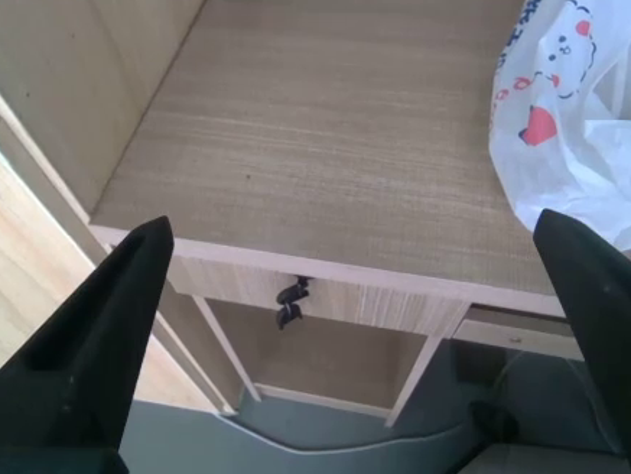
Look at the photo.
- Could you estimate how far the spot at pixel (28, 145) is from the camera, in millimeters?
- 293 mm
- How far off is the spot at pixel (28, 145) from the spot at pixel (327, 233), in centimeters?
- 20.5 cm
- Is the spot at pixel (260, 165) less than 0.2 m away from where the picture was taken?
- No
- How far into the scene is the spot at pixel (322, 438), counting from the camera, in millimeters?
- 882 mm
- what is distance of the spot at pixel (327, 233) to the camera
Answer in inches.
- 13.7 in
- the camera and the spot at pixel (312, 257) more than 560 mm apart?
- No
